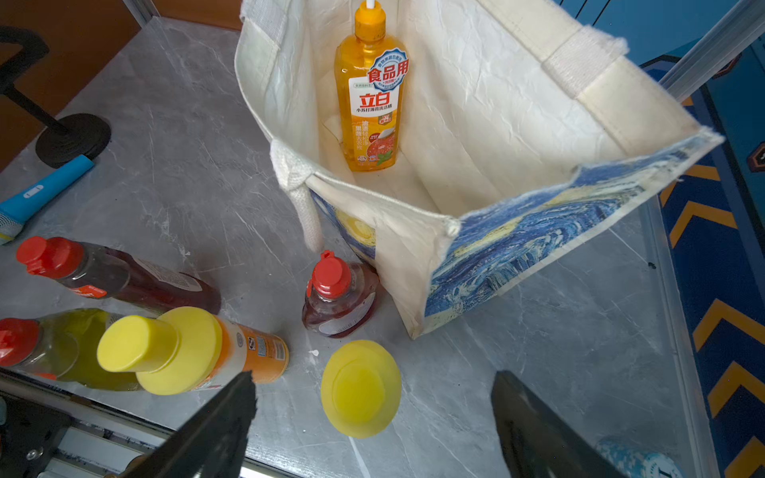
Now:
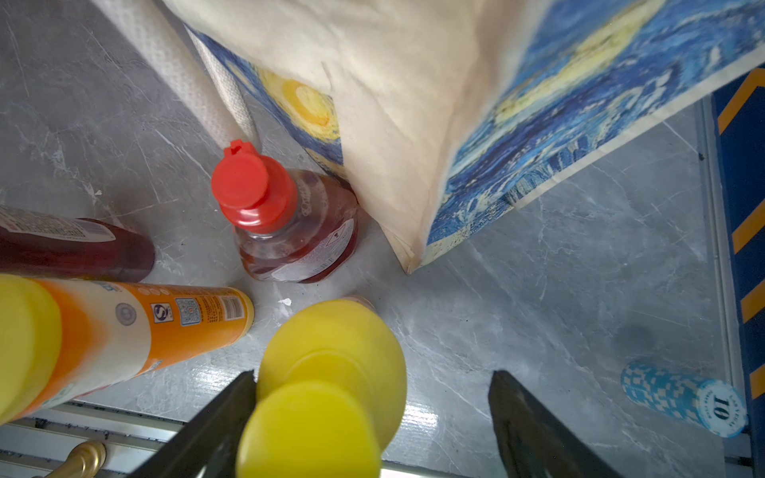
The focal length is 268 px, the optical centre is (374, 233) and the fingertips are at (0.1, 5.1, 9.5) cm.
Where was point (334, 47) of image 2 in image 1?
[380, 214]
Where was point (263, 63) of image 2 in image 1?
[340, 208]
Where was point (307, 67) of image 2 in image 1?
[364, 215]
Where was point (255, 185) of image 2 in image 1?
[336, 274]
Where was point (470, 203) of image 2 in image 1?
[454, 290]
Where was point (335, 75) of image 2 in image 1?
[379, 222]
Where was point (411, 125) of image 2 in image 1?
[415, 251]
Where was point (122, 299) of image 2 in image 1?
[238, 330]
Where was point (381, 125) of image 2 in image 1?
[400, 247]
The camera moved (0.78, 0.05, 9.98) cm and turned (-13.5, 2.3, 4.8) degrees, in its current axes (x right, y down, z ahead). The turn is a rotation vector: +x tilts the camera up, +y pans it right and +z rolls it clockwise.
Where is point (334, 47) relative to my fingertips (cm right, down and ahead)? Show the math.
Same point in image 1: (380, 214)
Lens distortion: small, but non-square pixels can throw off triangulation
Estimated depth ≈ 9.2 cm
Right of the camera ≈ -1.4 cm
Down from the camera ≈ -5.9 cm
From the fingertips = (right, down, depth) − fingertips = (-1.4, -5.9, 9.2) − (0.1, 5.1, 9.5) = (-1.5, -11.0, -0.3) cm
Between the fingers? no
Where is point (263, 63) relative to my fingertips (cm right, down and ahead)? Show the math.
Same point in image 1: (340, 208)
Lens distortion: small, but non-square pixels can throw off triangulation
Estimated depth ≈ 12.1 cm
Right of the camera ≈ -5.0 cm
Down from the camera ≈ -7.2 cm
From the fingertips = (right, down, depth) − fingertips = (-5.0, -7.2, 12.1) − (0.1, 5.1, 9.5) = (-5.1, -12.3, 2.6) cm
Between the fingers? no
